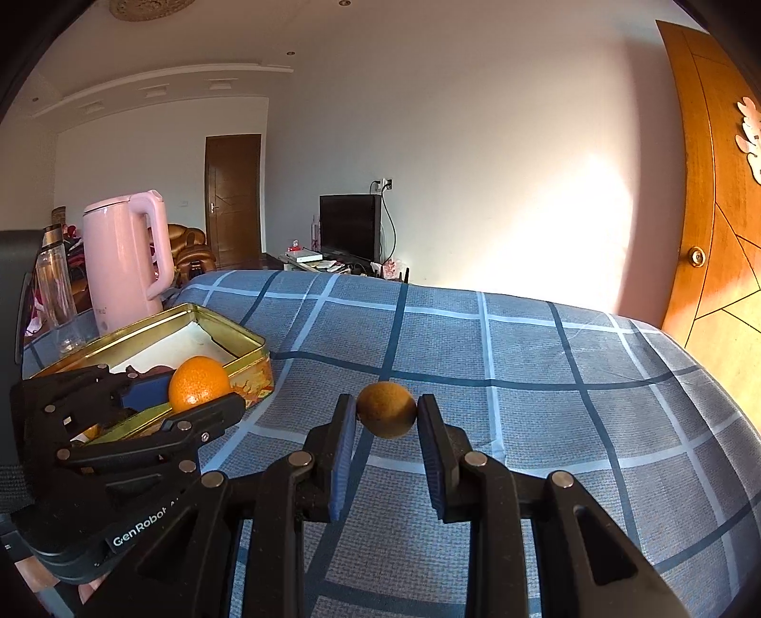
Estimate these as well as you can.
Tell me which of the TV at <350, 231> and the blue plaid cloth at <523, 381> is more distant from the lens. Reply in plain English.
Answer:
The TV is the farther one.
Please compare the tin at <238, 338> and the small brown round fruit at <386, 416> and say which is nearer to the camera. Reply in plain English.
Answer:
The nearer one is the small brown round fruit.
